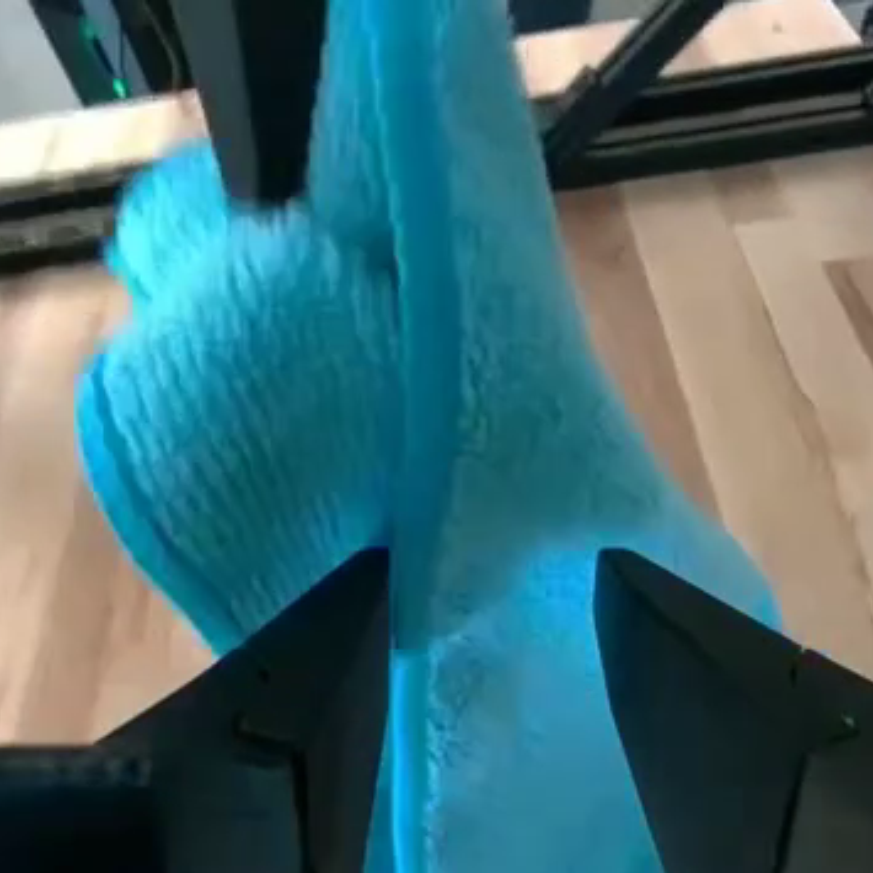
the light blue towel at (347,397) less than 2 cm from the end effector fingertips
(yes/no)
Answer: No.
